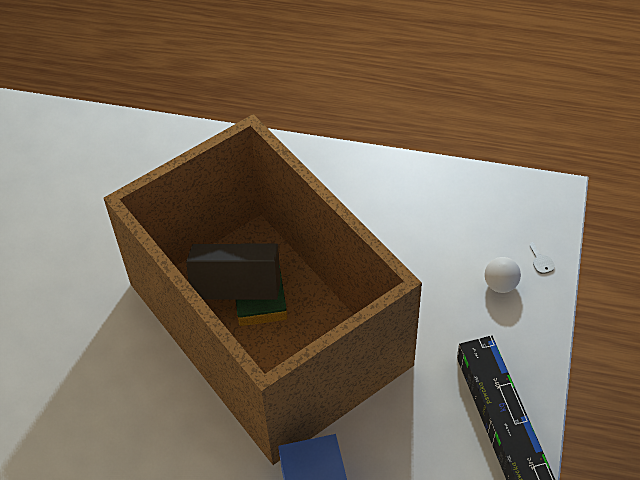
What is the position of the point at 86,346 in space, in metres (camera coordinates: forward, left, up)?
(1.208, 0.275, -0.125)

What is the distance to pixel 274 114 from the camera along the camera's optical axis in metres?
2.261

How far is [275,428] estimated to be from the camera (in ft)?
3.454

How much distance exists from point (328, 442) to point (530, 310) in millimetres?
316

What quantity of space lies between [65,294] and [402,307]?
44.2cm

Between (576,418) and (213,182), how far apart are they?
3.009 ft

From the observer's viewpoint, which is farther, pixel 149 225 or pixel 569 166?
pixel 569 166

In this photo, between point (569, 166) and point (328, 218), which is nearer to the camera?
point (328, 218)

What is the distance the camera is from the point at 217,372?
1.100m

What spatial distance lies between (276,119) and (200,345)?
1.212m

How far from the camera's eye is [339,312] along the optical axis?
4.011 ft

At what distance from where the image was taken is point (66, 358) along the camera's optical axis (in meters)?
1.199

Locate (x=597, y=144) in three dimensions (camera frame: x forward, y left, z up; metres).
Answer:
(2.184, -0.590, 0.203)

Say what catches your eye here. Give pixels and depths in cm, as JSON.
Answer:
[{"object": "ball", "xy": [502, 274], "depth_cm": 120.5}]

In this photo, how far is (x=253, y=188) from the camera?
4.149 ft

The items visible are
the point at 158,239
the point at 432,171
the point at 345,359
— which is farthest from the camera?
the point at 432,171

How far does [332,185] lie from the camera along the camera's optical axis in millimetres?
1342

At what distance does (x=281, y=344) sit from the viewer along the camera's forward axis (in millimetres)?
1199
